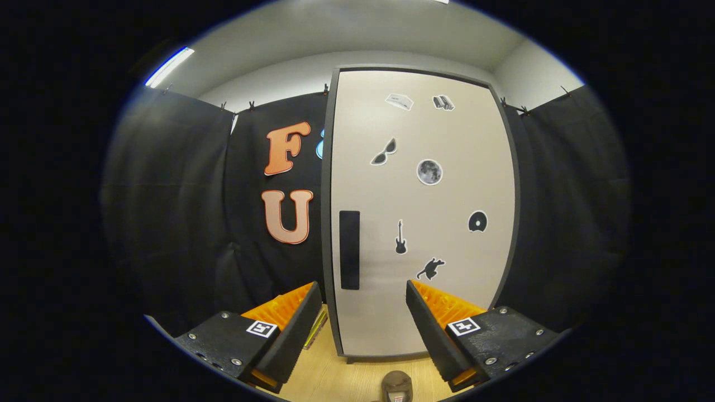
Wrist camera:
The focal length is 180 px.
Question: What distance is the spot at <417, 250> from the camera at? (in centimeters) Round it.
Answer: 29cm.

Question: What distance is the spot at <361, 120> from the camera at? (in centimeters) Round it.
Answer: 29cm.

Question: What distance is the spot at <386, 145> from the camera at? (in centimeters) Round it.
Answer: 29cm.

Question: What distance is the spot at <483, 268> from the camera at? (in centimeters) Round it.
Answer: 28cm.

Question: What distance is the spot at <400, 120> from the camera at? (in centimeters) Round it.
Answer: 28cm.

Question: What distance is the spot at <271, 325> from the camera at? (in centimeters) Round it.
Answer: 7cm.

